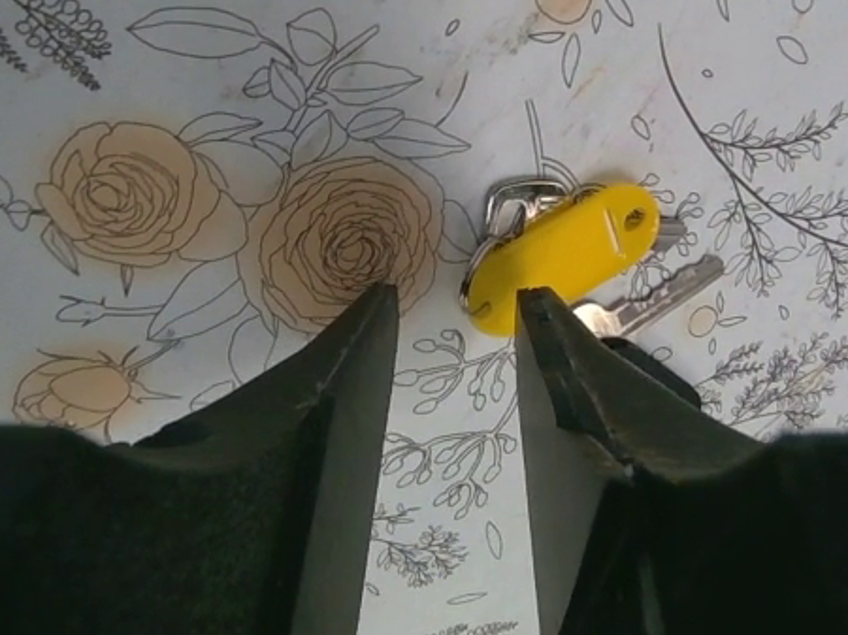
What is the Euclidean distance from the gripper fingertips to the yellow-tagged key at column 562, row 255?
1.0 inches
